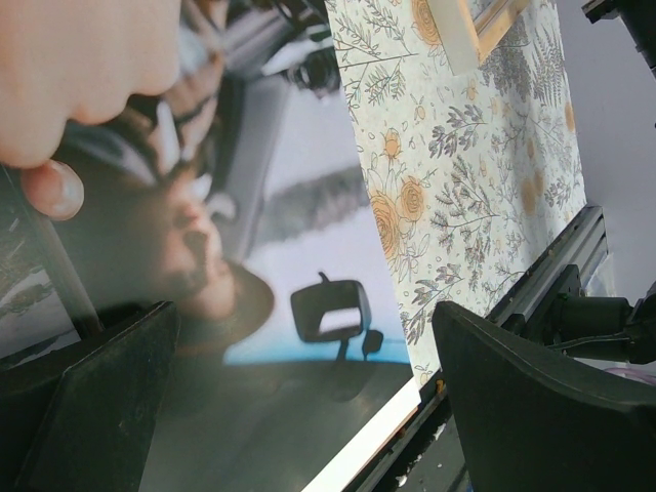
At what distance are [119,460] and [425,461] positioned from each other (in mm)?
226

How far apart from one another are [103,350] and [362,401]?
0.524ft

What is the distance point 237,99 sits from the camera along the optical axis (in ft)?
0.605

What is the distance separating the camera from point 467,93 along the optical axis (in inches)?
14.24

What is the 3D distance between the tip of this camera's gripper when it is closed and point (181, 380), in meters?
0.055

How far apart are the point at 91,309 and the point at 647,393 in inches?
5.61

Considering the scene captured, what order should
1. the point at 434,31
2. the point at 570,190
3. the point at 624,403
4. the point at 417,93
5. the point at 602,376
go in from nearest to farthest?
1. the point at 624,403
2. the point at 602,376
3. the point at 417,93
4. the point at 434,31
5. the point at 570,190

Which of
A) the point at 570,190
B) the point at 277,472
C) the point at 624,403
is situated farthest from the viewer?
the point at 570,190

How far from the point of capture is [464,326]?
12.1cm

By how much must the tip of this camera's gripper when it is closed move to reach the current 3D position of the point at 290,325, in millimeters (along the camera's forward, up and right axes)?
(48, -15, -10)

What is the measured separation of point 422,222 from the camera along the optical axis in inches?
11.67

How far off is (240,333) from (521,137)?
0.382 meters

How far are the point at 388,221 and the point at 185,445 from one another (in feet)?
0.544

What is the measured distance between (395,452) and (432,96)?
0.781 feet

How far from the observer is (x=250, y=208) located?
0.609ft

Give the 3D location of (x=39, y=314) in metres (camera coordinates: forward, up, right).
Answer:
(0.126, -0.020, -0.085)

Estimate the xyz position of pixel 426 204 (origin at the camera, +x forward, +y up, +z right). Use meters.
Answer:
(0.301, 0.028, 0.067)

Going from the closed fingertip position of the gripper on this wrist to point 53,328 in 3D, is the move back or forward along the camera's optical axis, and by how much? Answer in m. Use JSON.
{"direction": "back", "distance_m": 0.021}

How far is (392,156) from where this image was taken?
0.899ft

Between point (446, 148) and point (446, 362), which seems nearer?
point (446, 362)

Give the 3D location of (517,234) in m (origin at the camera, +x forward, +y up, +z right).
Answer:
(0.421, 0.011, 0.178)

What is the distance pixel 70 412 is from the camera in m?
0.079

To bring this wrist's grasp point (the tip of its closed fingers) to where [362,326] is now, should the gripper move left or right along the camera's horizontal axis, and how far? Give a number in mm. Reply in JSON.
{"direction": "right", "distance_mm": 25}

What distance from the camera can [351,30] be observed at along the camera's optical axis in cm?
25.1

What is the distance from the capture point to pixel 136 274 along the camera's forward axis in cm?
14.8

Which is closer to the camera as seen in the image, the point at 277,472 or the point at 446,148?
the point at 277,472

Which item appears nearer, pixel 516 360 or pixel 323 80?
pixel 516 360
